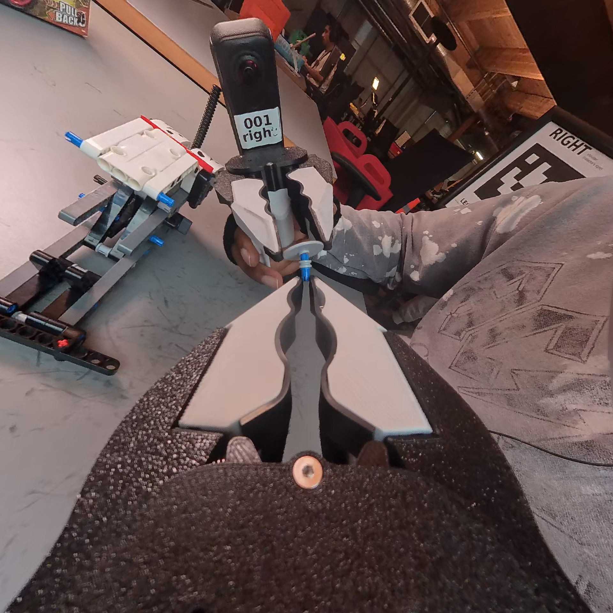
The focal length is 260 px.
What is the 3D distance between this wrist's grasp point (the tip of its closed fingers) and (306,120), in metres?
1.007

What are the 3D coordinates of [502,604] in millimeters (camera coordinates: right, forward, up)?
(28, 37, -43)

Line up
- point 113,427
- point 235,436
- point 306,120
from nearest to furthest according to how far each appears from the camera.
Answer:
1. point 235,436
2. point 113,427
3. point 306,120

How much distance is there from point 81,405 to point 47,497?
40 millimetres

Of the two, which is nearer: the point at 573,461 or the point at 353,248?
the point at 573,461

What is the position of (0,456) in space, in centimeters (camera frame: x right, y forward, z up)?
(-13.1, 11.1, -6.4)

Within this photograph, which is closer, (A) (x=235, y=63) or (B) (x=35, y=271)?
(B) (x=35, y=271)

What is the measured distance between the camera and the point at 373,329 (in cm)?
9.7

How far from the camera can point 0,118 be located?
0.204 metres

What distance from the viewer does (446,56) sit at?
180.60 inches

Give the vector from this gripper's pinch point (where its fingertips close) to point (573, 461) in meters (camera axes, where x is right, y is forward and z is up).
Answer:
(0.187, 0.027, -0.123)

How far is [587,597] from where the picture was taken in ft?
0.516

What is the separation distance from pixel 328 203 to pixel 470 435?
0.479 feet

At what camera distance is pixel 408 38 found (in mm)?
4476

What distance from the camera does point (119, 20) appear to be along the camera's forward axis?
46.3cm

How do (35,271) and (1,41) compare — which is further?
(1,41)

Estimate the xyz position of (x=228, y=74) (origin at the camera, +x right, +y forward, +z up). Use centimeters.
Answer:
(-5.8, 19.2, 17.3)

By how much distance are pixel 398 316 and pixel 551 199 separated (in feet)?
4.251

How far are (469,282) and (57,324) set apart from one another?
0.380m

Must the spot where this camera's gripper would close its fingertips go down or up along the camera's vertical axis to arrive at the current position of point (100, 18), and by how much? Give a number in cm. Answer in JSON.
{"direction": "up", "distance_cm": 45.6}

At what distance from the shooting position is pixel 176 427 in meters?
0.064

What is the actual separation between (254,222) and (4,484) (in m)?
0.166

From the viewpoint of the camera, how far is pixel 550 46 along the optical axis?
285.9 centimetres

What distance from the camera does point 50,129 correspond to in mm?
228

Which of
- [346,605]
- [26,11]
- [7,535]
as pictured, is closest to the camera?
[346,605]

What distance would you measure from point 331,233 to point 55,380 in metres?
0.169

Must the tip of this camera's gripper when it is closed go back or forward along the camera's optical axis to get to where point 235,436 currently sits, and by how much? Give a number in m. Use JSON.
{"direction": "back", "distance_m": 0.090}
